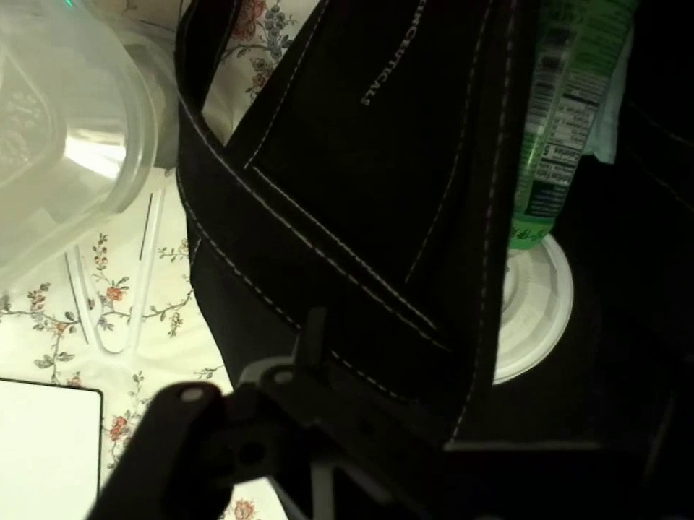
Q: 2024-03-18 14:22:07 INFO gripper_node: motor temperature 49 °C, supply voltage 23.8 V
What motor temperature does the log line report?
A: The log line reports a motor temperature of 49 °C.
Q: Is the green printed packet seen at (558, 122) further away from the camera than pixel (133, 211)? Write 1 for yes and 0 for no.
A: 0
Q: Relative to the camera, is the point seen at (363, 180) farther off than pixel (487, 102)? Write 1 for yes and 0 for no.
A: 1
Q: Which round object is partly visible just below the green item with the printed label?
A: A white, round, dish-like object
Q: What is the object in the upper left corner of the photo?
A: A clear plastic container
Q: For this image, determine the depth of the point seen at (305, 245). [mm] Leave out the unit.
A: 189
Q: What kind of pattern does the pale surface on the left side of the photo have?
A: A floral pattern
